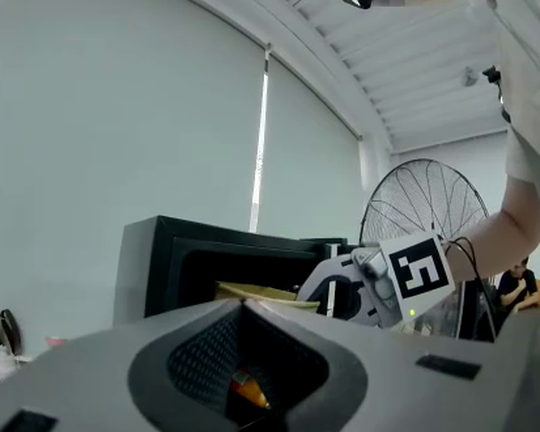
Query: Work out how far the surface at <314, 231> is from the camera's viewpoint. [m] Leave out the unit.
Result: 1.485
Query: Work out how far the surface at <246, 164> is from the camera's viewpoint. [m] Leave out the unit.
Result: 1.046
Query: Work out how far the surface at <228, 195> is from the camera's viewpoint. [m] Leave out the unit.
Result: 0.952
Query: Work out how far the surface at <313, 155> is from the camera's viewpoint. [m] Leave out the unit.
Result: 1.547
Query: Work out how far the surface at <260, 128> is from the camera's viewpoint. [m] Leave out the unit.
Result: 1.149
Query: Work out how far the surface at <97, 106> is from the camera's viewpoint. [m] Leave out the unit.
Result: 0.516
